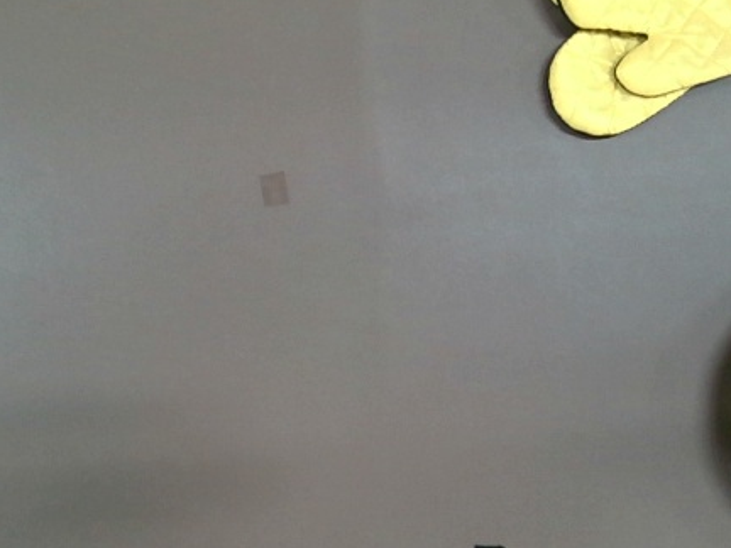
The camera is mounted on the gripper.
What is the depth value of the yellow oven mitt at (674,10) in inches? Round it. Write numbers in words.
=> twenty-four inches
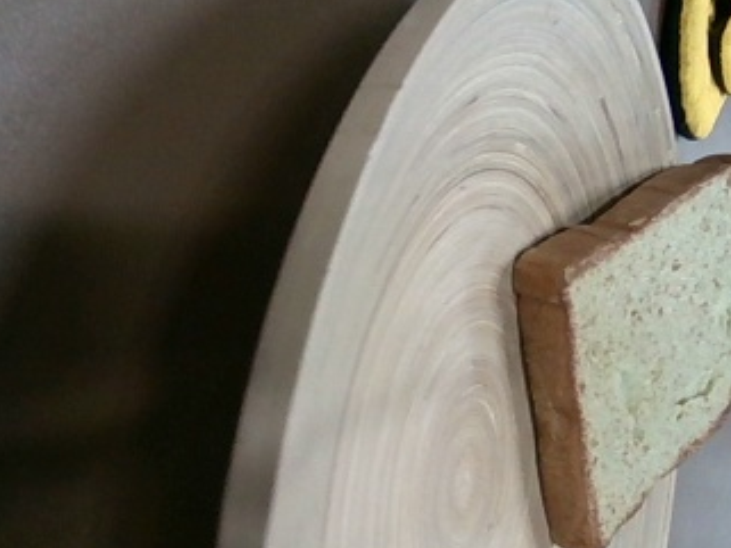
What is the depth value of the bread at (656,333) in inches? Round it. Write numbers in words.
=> twelve inches
